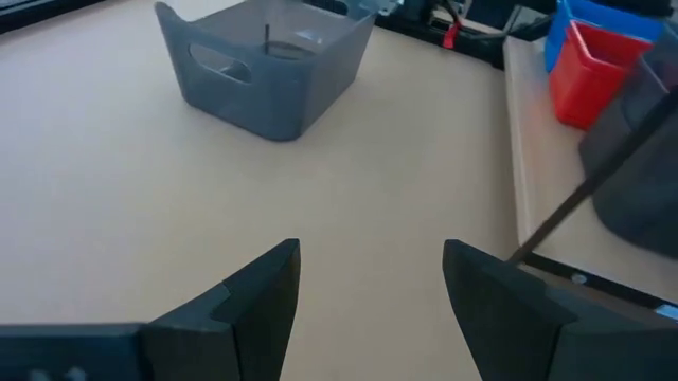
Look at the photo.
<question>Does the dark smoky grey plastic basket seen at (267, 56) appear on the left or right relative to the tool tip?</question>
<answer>left</answer>
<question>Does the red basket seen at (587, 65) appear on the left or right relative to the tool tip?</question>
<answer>right</answer>
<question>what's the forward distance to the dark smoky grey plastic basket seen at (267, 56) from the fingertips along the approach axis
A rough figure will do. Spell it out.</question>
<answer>six inches</answer>
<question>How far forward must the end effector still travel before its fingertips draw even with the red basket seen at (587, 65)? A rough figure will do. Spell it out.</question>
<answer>nine inches</answer>
